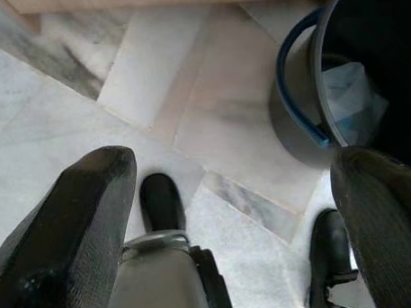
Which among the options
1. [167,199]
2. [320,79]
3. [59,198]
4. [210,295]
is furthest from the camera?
[167,199]

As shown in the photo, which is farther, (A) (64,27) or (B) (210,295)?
(A) (64,27)

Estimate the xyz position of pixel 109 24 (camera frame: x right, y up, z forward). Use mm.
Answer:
(-176, 237, 659)

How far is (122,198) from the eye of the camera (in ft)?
0.29

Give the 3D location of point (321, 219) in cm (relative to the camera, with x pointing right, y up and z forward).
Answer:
(20.9, -11.8, 66.7)

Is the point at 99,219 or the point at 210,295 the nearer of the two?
the point at 99,219

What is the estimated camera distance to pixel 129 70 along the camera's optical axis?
0.66m

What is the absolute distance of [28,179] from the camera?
640 millimetres

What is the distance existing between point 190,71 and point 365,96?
32.5cm

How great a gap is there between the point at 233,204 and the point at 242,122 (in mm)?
149

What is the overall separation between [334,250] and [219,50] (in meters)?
0.41

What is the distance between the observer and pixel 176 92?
2.188ft

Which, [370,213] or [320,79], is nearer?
[370,213]

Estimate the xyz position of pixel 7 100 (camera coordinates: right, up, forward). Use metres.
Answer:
(-0.347, 0.095, 0.640)

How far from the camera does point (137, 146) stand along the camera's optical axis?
2.154ft

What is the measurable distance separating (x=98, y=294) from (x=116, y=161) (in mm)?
29

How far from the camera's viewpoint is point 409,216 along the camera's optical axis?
68 millimetres

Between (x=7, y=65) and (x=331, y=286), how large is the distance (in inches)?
26.33

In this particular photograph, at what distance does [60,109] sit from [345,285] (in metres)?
0.55

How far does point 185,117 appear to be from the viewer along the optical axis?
0.67 m

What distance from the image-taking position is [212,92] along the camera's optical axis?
2.208ft

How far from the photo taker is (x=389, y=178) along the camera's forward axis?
7.6cm

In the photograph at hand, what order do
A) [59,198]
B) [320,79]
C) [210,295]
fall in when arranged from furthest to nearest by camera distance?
[320,79]
[210,295]
[59,198]
